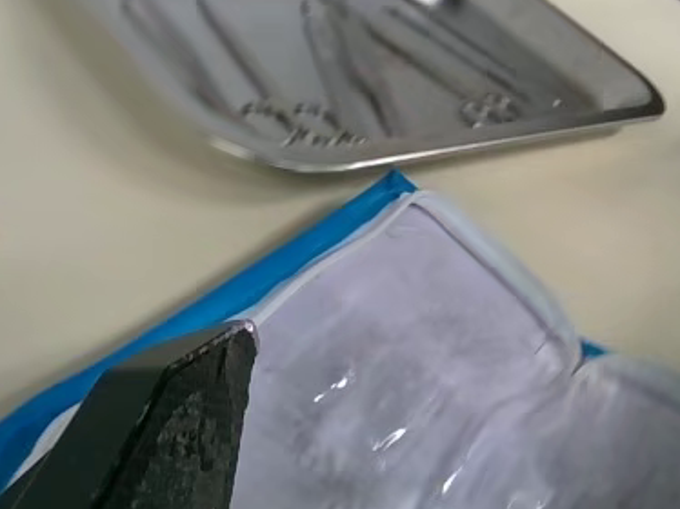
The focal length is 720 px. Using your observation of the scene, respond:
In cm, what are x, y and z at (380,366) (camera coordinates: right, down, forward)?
(1.2, 3.1, 19.9)

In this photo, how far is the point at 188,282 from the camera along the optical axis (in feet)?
0.686

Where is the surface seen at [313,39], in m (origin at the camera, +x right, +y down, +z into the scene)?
(-0.012, -0.106, 0.359)

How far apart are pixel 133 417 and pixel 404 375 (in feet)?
0.448

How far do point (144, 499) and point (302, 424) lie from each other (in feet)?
0.361

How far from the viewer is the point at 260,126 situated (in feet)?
0.926

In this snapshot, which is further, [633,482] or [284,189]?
[284,189]

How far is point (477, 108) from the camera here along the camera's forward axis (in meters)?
0.358

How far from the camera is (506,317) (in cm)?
23.1

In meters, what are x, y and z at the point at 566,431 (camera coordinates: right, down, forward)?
(0.065, 0.051, 0.199)

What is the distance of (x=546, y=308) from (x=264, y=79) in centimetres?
15.6

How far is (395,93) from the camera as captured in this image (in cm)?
34.2

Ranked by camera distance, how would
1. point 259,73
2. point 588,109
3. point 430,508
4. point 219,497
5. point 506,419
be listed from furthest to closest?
1. point 588,109
2. point 259,73
3. point 506,419
4. point 430,508
5. point 219,497

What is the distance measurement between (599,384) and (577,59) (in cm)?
27.4

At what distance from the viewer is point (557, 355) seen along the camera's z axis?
0.224 m

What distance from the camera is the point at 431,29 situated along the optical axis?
424 millimetres

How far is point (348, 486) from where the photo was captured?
165 millimetres

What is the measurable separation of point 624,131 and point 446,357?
0.254 m

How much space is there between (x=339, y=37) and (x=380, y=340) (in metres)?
0.213

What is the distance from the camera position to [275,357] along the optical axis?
0.620ft

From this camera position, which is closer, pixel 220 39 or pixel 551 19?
pixel 220 39

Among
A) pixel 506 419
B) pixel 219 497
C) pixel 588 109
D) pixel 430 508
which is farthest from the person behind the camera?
pixel 588 109

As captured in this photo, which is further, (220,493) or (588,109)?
(588,109)
